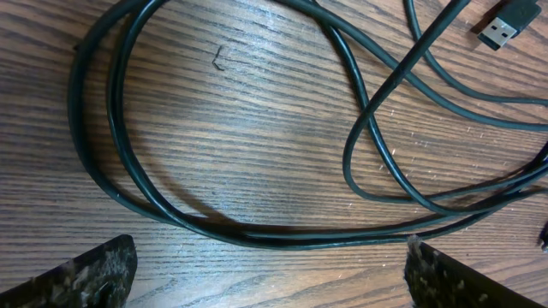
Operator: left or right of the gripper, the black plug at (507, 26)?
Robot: Right.
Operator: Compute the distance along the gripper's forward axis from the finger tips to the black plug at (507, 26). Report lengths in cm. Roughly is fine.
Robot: Roughly 8 cm.
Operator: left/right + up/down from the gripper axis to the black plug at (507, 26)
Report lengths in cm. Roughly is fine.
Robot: Right by 11 cm and up by 7 cm.
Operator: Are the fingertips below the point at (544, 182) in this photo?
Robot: Yes.
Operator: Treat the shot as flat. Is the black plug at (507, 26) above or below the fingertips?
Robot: Above.
